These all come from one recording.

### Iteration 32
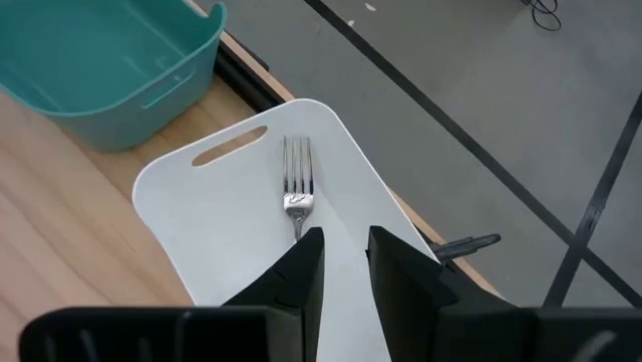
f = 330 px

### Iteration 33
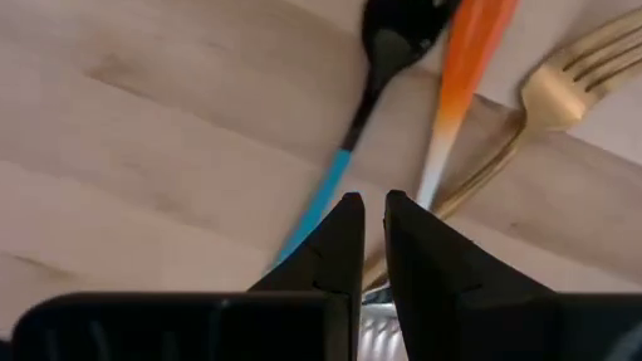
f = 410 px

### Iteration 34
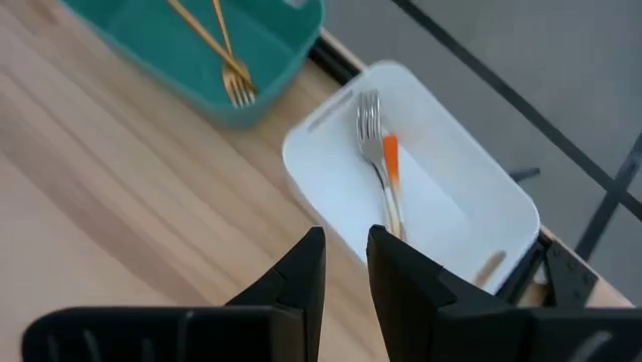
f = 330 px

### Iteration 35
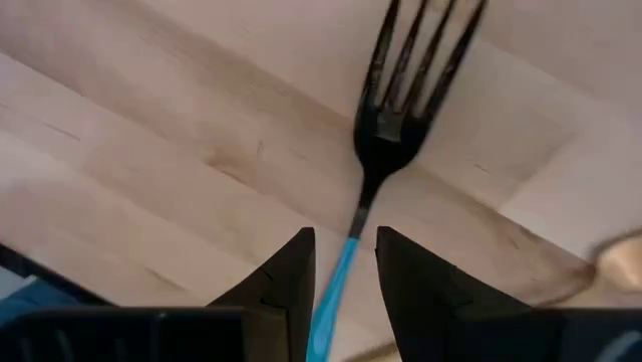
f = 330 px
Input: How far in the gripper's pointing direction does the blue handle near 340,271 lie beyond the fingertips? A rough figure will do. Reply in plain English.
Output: Around 3 cm to go.
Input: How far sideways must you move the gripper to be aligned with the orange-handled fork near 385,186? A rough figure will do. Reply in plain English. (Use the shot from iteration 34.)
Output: Close to 6 cm right.
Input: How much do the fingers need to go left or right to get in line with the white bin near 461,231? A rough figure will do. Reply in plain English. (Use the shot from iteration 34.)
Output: 13 cm right or so.
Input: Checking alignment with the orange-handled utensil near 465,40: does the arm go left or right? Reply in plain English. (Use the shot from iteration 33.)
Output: Pretty sure it's right.
